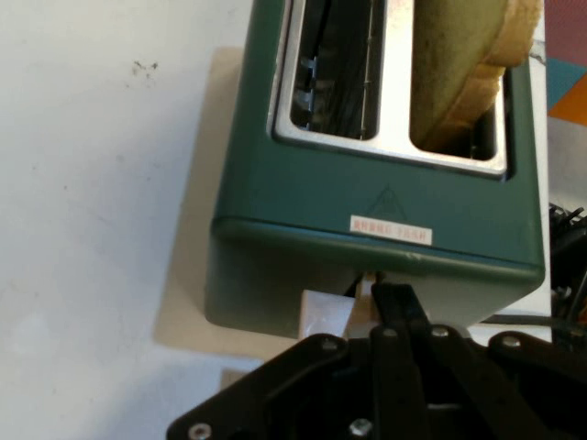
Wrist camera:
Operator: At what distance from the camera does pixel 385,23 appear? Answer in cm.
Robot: 23.8cm.
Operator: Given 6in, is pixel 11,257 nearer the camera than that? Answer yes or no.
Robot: No.
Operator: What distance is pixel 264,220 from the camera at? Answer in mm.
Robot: 196mm.
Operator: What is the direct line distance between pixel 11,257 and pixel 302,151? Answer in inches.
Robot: 8.6in.
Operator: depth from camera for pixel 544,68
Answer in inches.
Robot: 17.9in.
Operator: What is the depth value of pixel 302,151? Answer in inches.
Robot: 8.2in.
